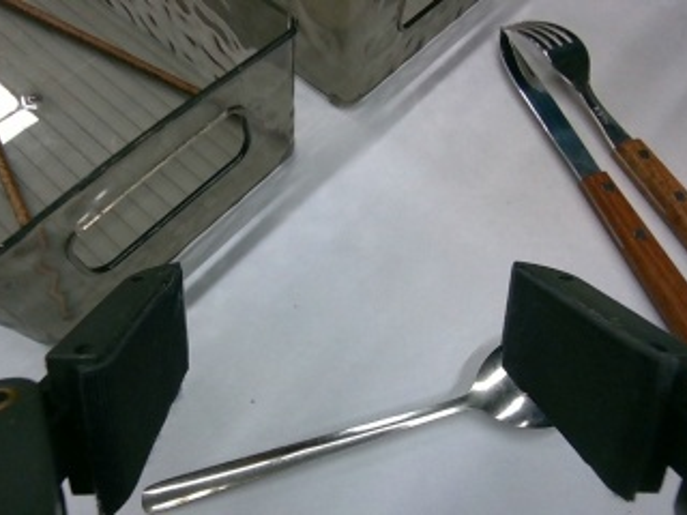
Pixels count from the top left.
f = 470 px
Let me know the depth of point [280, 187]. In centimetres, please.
About 23.2 centimetres
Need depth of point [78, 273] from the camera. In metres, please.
About 0.162 metres
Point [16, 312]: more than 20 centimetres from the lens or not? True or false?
False
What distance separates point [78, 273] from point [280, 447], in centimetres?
About 10.1 centimetres
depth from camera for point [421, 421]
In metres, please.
About 0.190 metres
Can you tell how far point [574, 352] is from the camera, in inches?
About 3.3 inches
